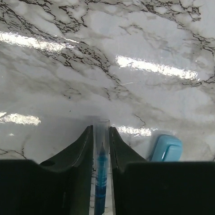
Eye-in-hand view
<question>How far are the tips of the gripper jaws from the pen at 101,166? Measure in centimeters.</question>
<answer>2.8 centimeters</answer>
